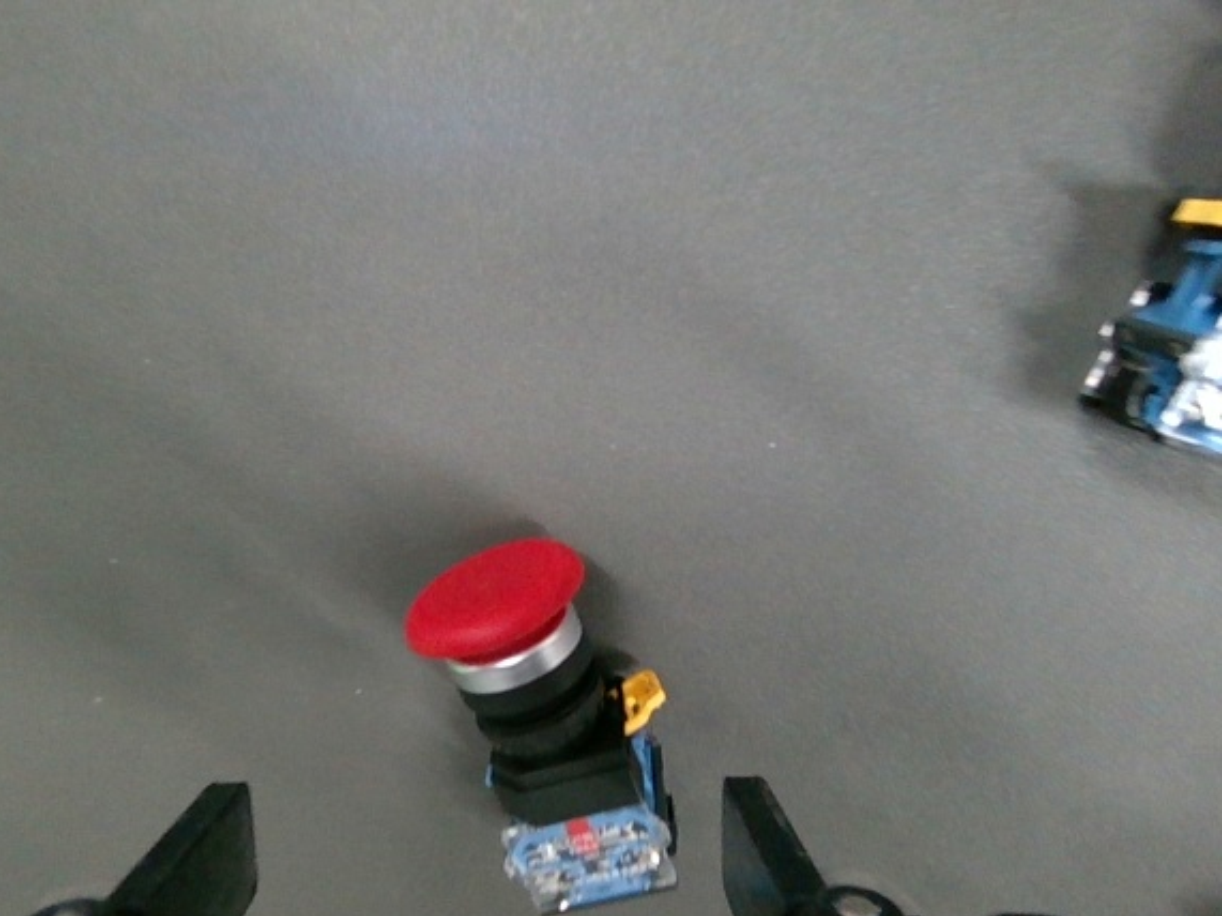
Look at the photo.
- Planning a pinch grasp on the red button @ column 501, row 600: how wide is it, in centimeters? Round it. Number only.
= 4
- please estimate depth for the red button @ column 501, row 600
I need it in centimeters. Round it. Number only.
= 16
